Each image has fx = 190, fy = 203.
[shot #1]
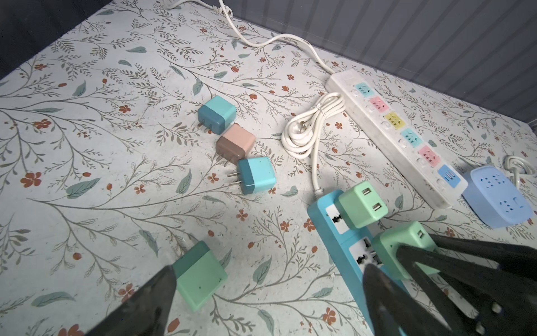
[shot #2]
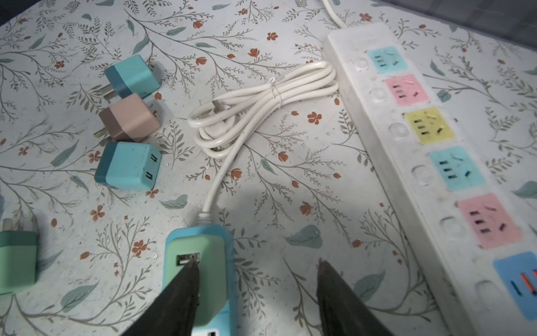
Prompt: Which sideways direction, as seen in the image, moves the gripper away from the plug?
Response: right

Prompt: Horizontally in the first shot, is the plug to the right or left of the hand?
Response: right

